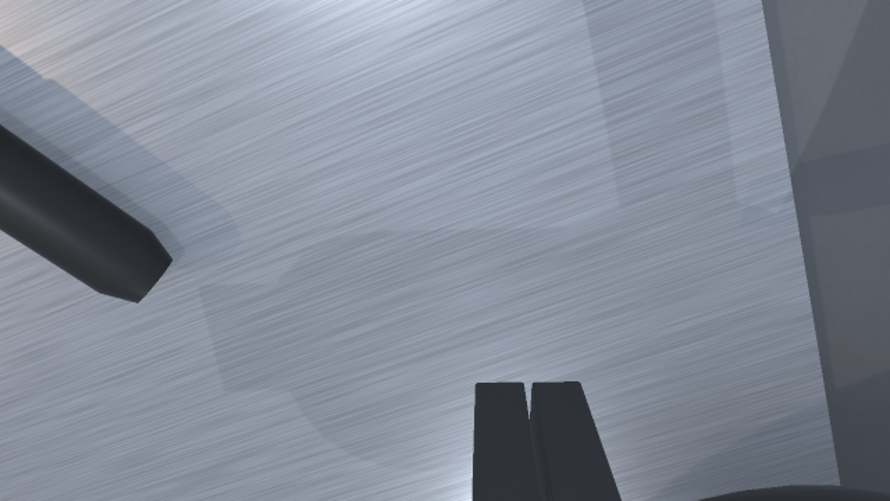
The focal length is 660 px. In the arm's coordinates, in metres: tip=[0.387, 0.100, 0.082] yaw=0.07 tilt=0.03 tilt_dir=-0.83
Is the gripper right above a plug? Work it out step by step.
Plug: pixel (75, 224)
Spot straight below the gripper: (500, 257)
Error right in the picture ≈ -0.071 m
Error up in the picture ≈ 0.015 m
Picture right, in the arm's axes = (cos(yaw), sin(yaw)) = (cos(0.07), sin(0.07)) = (0.998, 0.070)
Picture up, in the arm's axes = (-sin(yaw), cos(yaw)) = (-0.070, 0.998)
Move = error right × picture right + error up × picture up = -0.071 × (0.998, 0.070) + 0.015 × (-0.070, 0.998) = (-0.072, 0.010) m
Goal = tip + move = (0.387, 0.100) + (-0.072, 0.010) = (0.315, 0.110) m
Distance to move = √((-0.072)² + 0.010²) = 0.073 m
Lined up (within 0.02 m)? 0.073 ≥ 0.02, so no
